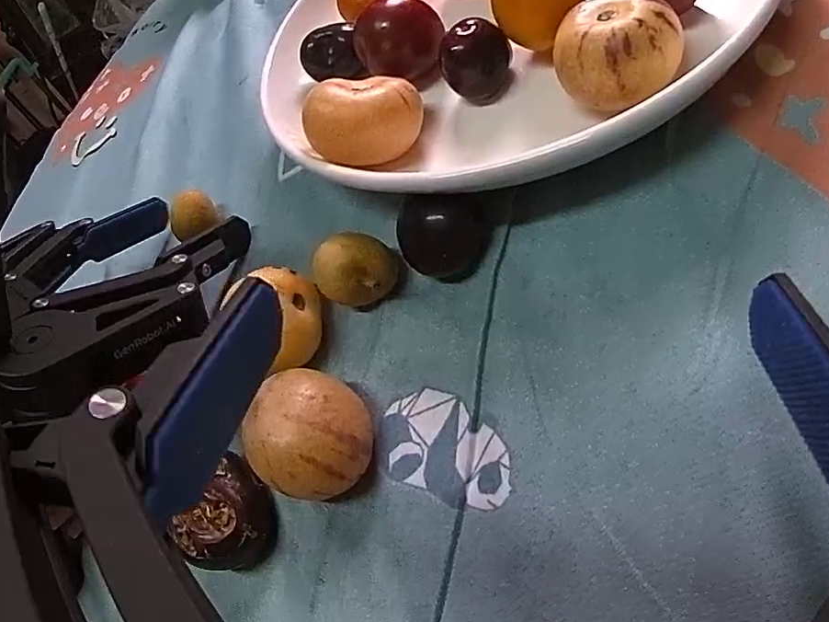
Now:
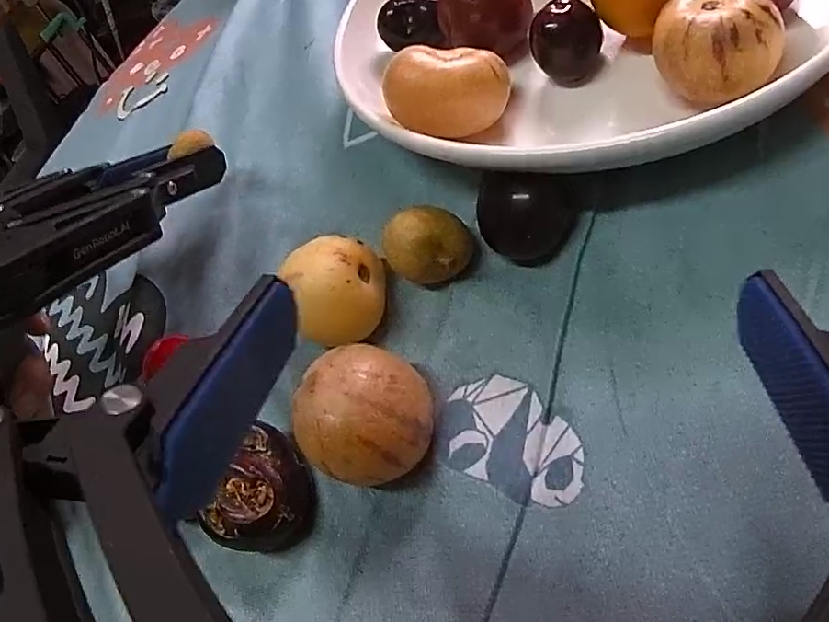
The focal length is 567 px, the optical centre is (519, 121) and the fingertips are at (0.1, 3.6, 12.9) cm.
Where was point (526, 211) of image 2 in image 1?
[441, 231]
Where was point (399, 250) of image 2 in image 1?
[326, 277]
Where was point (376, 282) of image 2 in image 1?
[312, 309]
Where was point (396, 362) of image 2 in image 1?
[330, 383]
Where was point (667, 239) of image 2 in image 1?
[578, 248]
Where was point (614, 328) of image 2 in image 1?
[531, 337]
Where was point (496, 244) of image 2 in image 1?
[417, 264]
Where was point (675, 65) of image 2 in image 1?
[574, 79]
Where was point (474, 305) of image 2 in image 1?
[403, 324]
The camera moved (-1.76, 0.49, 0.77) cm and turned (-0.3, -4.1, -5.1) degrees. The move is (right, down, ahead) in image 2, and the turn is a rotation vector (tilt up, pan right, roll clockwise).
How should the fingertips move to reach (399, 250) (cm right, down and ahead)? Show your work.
In image 1: (326, 277)
Lens distortion: too large to triangulate
Depth: about 17.3 cm
Right of the camera: about -3.8 cm
Down from the camera: about 4.1 cm
Offset = (right, down, depth) - fingertips = (-3.8, 4.1, 17.3) - (0.1, 3.6, 12.9) = (-3.9, 0.5, 4.4) cm
Would the fingertips close on that exact spot? no
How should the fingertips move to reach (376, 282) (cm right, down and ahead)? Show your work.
In image 1: (312, 309)
Lens distortion: too large to triangulate
Depth: about 17.6 cm
Right of the camera: about -4.7 cm
Down from the camera: about 5.3 cm
Offset = (right, down, depth) - fingertips = (-4.7, 5.3, 17.6) - (0.1, 3.6, 12.9) = (-4.8, 1.7, 4.7) cm
Would the fingertips close on that exact spot? no
